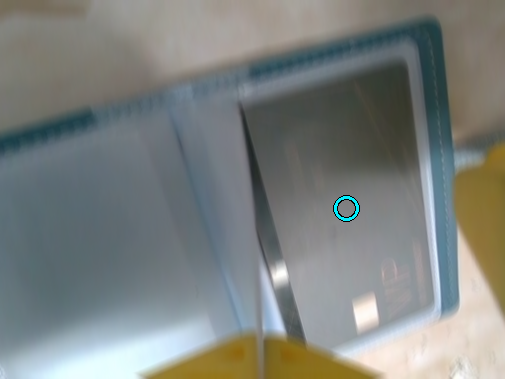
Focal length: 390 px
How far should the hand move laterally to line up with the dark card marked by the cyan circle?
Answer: Looks like 2.7 cm to the right.
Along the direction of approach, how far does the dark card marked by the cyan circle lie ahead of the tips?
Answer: About 4.3 cm along the axis.
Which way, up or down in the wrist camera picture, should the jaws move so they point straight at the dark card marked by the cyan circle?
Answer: Head up to aim at the dark card marked by the cyan circle.
